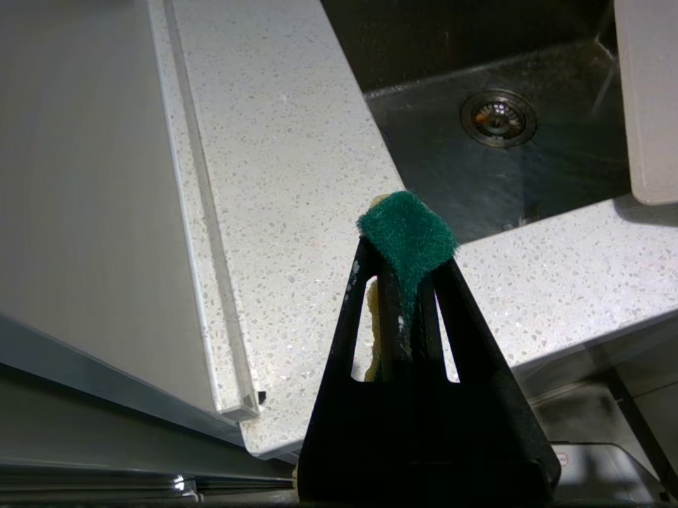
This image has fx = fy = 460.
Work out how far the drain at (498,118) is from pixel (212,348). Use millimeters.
roughly 584 mm
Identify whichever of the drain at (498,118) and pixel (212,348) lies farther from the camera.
The drain at (498,118) is further.
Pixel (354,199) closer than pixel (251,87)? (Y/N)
Y
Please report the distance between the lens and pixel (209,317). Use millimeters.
Around 328 mm.
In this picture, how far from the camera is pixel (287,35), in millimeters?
It's roughly 488 mm from the lens.
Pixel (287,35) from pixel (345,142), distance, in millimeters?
Straight line: 165 mm.
